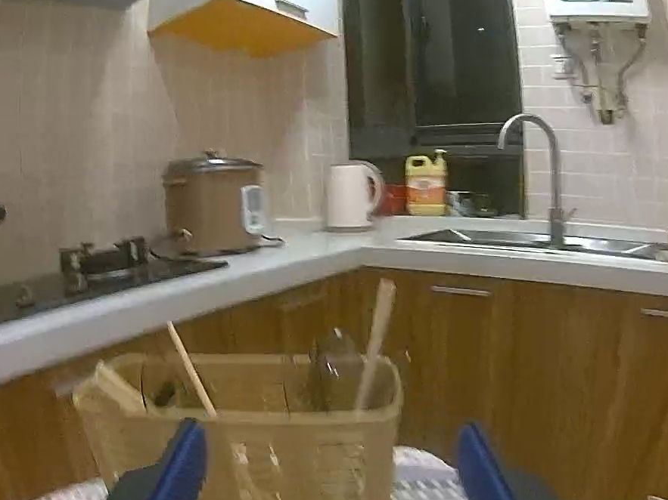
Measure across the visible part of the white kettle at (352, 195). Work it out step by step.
Actual span ≈ 19.6 cm
Opposite edges: (325, 195), (383, 197)
Span in pixels = √((383 − 325)² + (197 − 195)²) = 58 px
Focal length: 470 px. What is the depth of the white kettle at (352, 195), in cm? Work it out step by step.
Distance from the camera = focal length × actual span ÷ span in pixels = 470 × 19.6 ÷ 58 = 158.8 cm
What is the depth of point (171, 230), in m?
1.124
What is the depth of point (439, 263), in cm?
104.7
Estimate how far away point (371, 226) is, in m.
1.563
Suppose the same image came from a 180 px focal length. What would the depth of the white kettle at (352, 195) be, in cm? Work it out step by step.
Distance from the camera = focal length × actual span ÷ span in pixels = 180 × 19.6 ÷ 58 = 60.8 cm
